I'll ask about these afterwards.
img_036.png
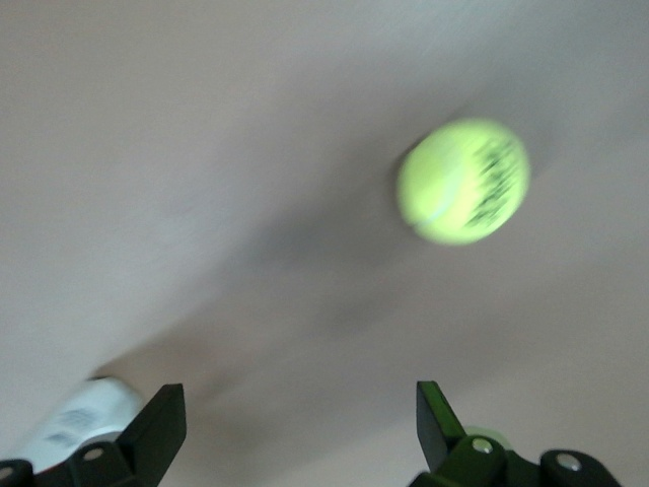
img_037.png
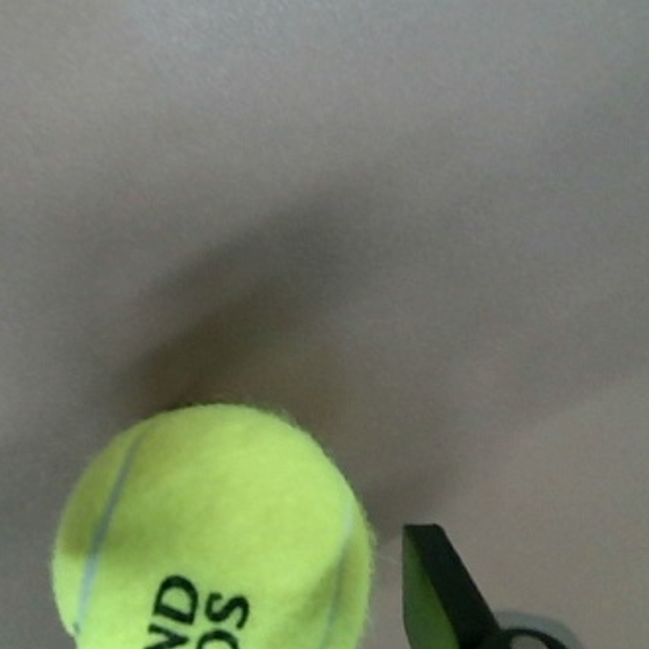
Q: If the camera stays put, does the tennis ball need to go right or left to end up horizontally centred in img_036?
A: left
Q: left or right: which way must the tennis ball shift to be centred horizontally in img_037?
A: right
